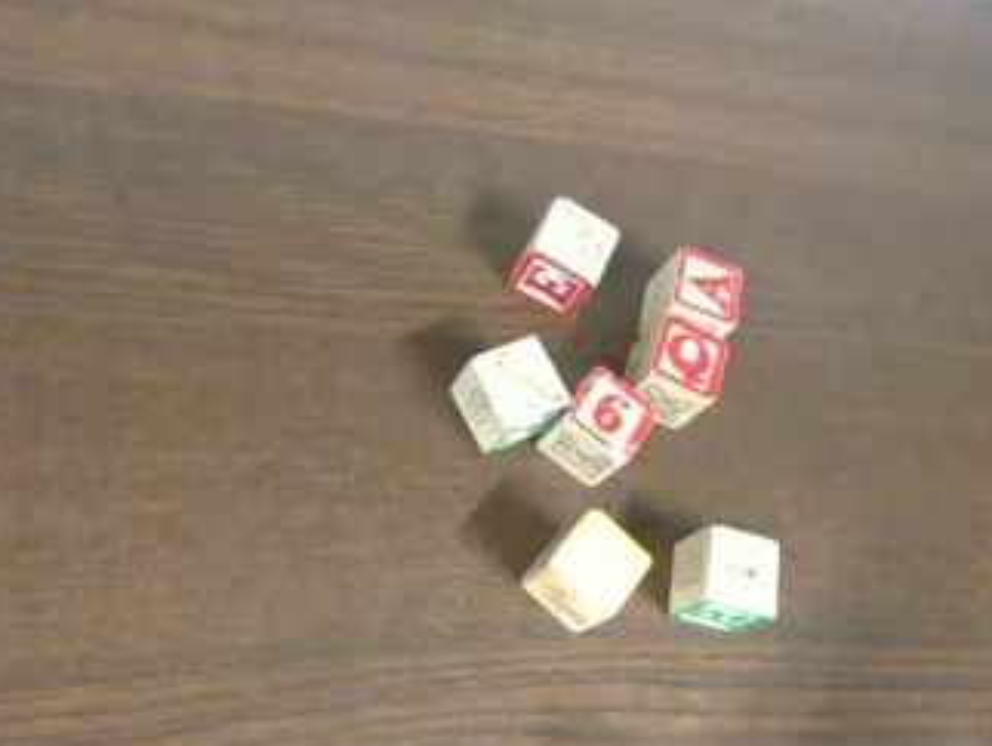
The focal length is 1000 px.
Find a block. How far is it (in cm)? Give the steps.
Position in the image: (562, 266)
Endpoints: (542, 302), (588, 211)
Apparent size = √((588 − 542)² + (302 − 211)²) = 102 px
True size ≈ 4.1 cm
Distance from the camera = focal length × true size ÷ apparent size = 1000 × 4.1 ÷ 102 = 40.2 cm
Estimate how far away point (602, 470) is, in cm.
39.5
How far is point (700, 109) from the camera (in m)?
0.50
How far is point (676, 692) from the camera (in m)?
0.39
